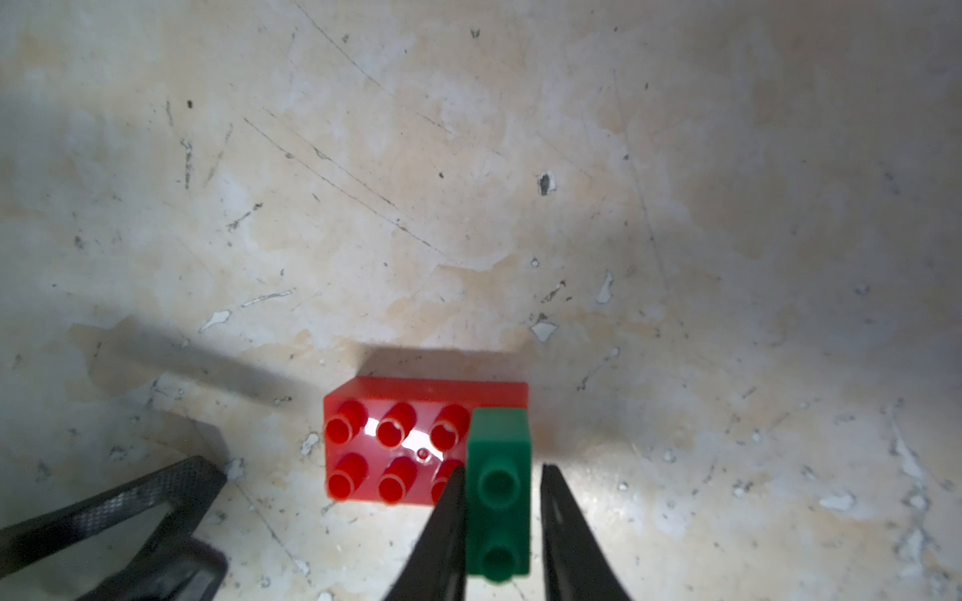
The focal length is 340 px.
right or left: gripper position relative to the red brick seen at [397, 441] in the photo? right
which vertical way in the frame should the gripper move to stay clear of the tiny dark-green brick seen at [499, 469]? down
